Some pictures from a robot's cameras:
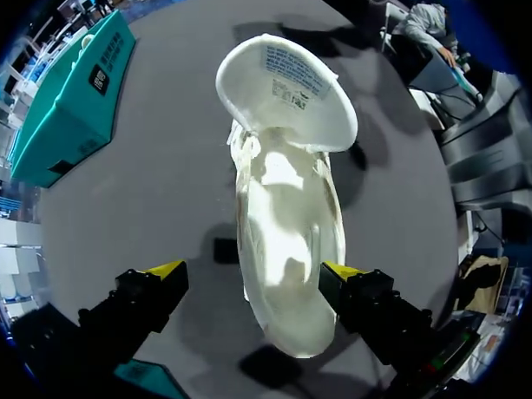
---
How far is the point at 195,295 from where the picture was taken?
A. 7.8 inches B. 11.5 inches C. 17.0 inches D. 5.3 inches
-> A.
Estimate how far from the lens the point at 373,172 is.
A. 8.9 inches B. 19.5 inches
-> A.
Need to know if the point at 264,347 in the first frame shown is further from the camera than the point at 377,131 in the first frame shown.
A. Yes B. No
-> B.
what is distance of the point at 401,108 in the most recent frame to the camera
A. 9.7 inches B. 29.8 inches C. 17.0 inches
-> A.
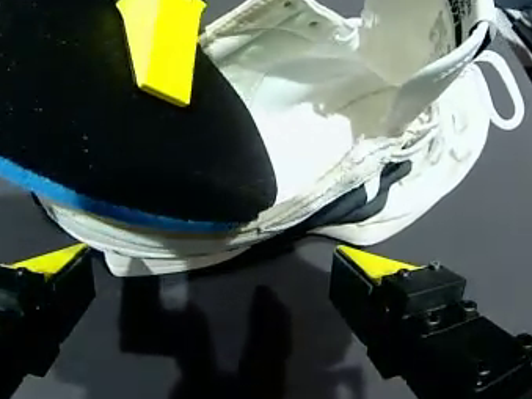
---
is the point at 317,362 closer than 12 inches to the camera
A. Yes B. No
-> A.
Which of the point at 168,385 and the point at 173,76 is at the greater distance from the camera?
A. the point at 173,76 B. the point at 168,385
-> B.
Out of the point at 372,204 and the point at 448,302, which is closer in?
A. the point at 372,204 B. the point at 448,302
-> B.
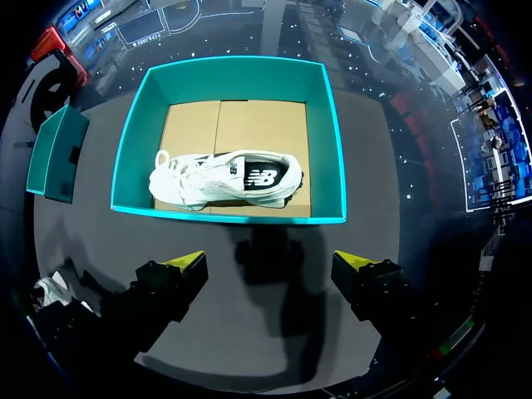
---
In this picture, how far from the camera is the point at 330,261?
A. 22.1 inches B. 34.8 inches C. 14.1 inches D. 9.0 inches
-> C.
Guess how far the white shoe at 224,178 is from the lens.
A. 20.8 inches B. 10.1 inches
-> B.
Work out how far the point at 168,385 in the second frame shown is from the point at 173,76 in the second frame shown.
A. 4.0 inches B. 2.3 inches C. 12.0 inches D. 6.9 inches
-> D.
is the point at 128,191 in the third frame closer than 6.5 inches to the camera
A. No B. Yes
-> A.
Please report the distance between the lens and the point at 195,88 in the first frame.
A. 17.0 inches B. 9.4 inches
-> B.
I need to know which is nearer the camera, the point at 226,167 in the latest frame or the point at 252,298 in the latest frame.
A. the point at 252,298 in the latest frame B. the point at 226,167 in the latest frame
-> B.
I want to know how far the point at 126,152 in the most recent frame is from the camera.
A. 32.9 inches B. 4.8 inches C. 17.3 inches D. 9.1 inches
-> D.
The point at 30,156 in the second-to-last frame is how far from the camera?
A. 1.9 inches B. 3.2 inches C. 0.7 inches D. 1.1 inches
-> A.
